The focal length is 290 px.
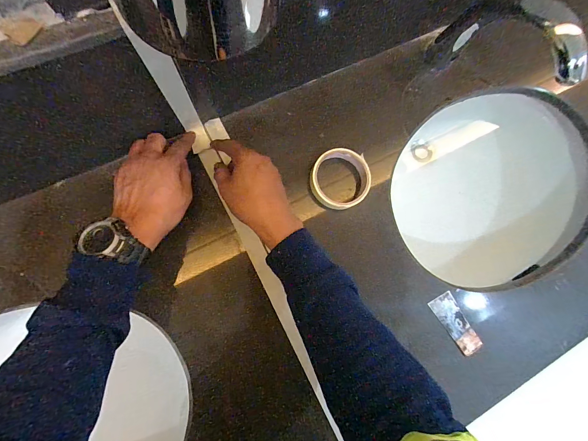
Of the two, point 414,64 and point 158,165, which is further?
point 414,64

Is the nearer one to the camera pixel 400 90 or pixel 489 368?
pixel 489 368

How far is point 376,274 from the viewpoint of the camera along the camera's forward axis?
45.8 centimetres

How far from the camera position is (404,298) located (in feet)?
1.46

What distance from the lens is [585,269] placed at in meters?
0.49

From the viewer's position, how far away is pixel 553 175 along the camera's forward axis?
0.58 m

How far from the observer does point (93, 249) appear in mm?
291

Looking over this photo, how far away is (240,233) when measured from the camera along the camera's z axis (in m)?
0.42

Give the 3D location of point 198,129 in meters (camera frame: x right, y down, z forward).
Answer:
(-0.137, -0.131, 0.414)

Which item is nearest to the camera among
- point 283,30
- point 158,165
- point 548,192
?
point 158,165

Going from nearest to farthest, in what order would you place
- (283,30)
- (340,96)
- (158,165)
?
1. (158,165)
2. (283,30)
3. (340,96)

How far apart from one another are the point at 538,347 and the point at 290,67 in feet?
1.95

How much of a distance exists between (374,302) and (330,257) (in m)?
0.10

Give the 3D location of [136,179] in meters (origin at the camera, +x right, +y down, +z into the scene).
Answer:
(-0.180, -0.047, 0.333)

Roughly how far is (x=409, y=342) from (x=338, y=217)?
220 millimetres

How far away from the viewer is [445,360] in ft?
1.42

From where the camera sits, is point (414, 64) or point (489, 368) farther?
point (414, 64)

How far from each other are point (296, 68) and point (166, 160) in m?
0.24

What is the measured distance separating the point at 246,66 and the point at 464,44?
33.7cm

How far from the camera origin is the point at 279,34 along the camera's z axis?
40.9 centimetres

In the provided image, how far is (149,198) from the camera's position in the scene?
0.33 m

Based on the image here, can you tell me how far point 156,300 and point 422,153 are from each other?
1.917ft

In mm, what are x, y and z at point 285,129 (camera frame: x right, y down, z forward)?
(-13, -149, 465)
